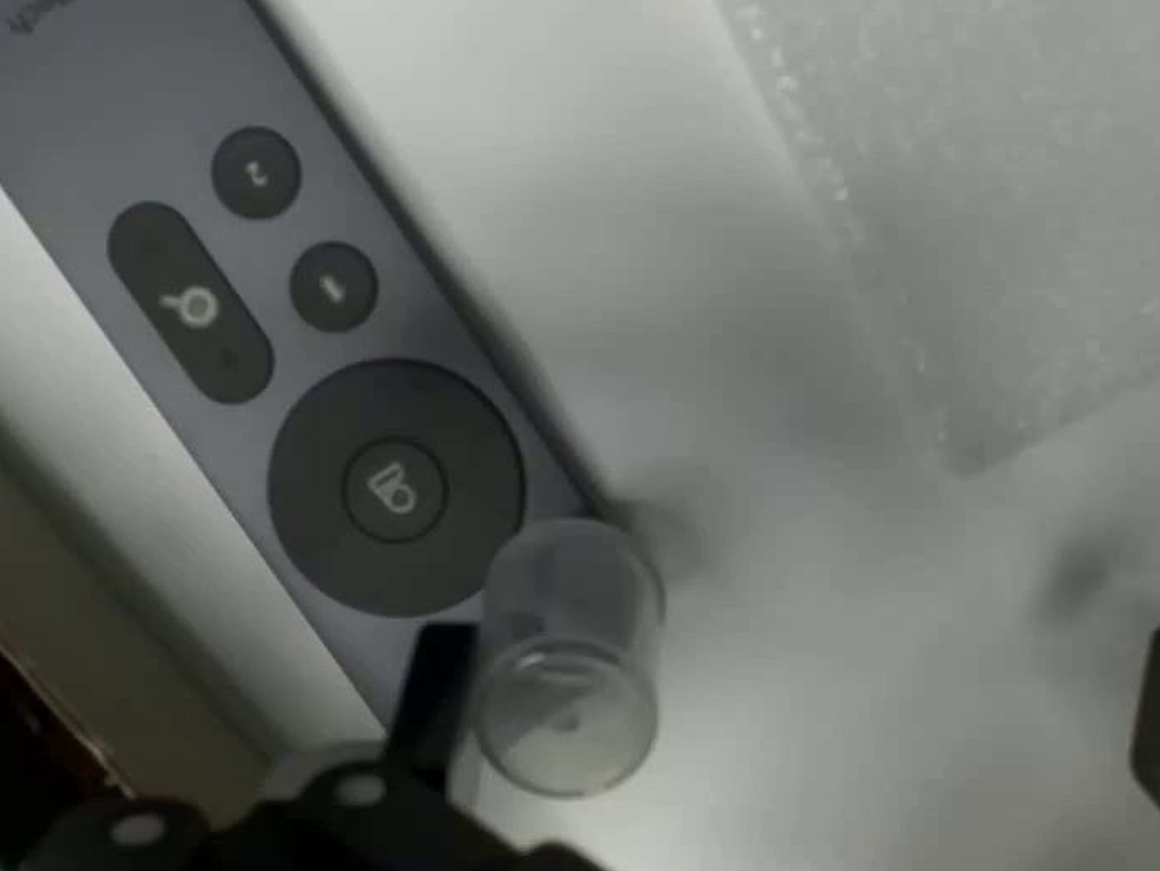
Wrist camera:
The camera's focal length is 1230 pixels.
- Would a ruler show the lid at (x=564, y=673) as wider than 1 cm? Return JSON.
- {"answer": true}
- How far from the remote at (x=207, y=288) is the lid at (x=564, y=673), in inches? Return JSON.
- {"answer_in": 3.3}
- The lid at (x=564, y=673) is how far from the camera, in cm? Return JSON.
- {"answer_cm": 14.4}
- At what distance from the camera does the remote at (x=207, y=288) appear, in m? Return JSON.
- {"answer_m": 0.181}
